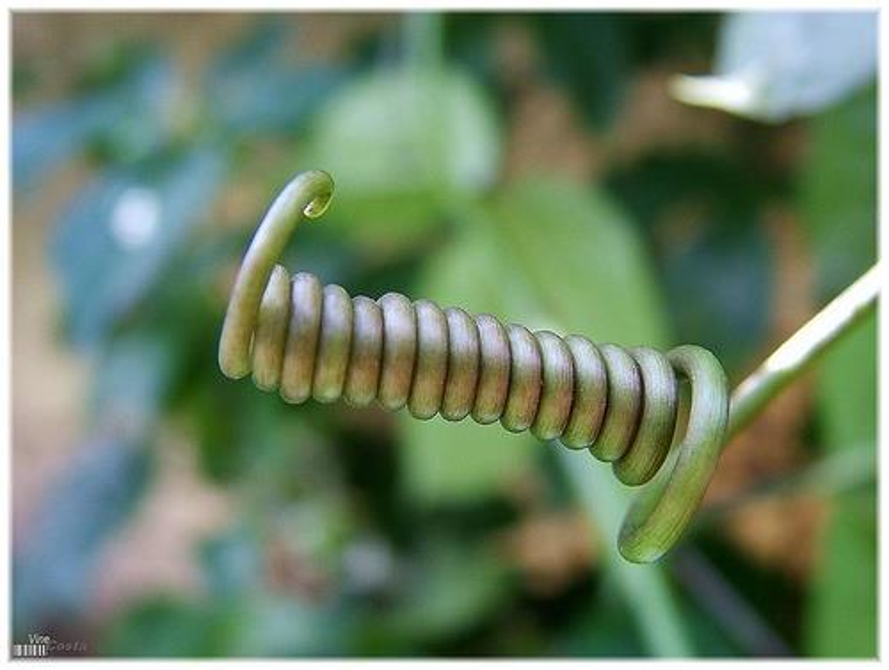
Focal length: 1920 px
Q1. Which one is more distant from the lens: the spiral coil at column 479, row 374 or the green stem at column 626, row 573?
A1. green stem

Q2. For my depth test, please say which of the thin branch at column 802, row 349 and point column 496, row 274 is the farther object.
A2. point column 496, row 274

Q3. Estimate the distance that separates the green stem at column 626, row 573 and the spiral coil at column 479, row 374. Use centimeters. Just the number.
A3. 6.7

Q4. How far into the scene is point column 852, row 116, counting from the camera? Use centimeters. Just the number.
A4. 16.2

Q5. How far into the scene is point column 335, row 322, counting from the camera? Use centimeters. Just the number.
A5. 8.7

